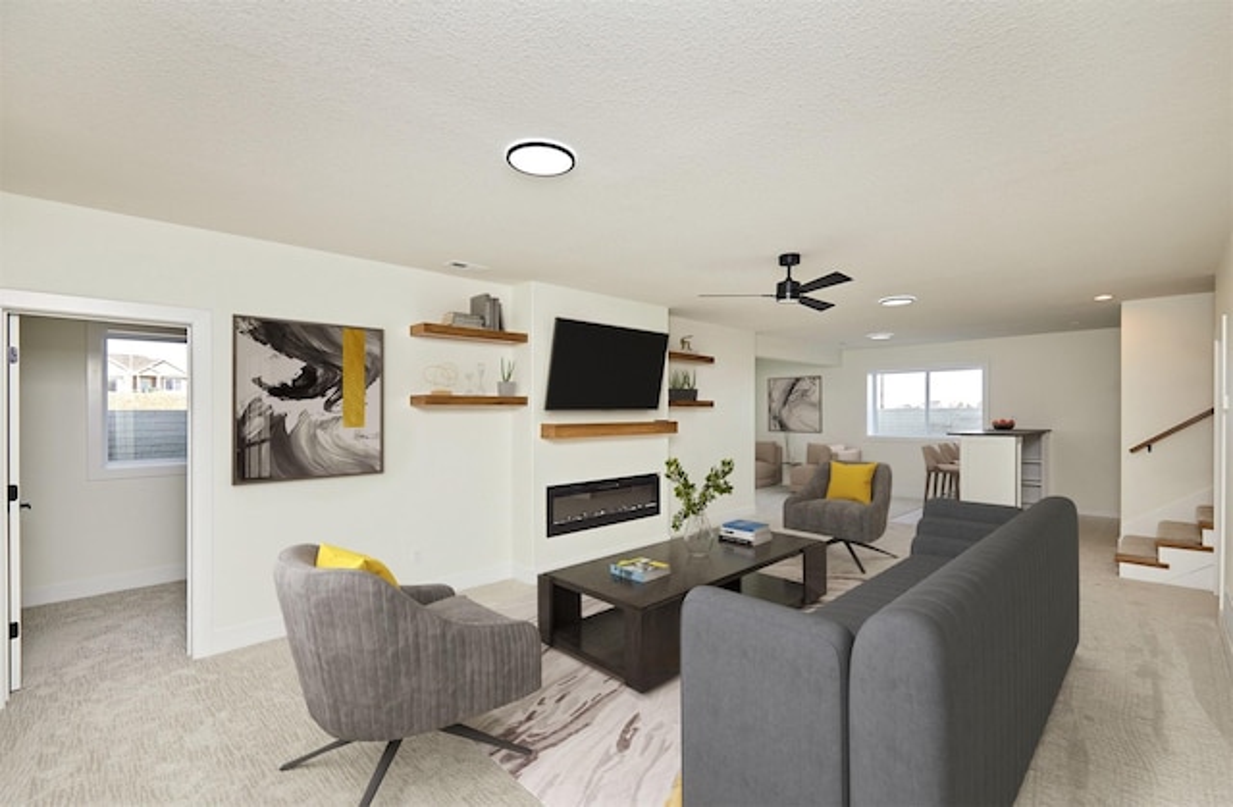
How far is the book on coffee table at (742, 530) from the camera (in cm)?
393.6
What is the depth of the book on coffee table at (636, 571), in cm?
317.0
